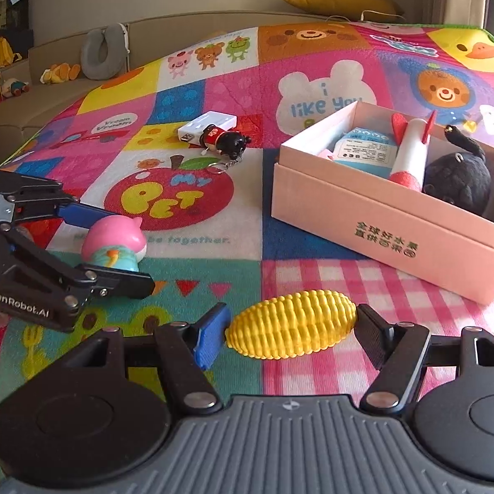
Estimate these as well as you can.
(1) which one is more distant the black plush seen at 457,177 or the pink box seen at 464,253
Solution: the black plush
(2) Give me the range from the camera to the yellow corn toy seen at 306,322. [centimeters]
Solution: 11.3 cm
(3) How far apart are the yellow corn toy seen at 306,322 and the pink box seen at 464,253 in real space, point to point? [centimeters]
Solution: 14.6 cm
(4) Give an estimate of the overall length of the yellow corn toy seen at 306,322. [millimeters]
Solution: 53 mm
